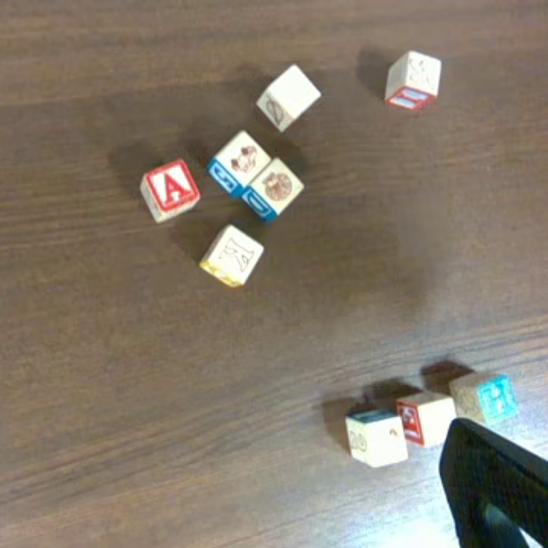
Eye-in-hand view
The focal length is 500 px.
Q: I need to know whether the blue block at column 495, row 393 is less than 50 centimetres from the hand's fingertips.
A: yes
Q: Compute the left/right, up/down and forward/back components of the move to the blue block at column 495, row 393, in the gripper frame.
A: right: 21.5 centimetres, down: 16.5 centimetres, forward: 21.5 centimetres
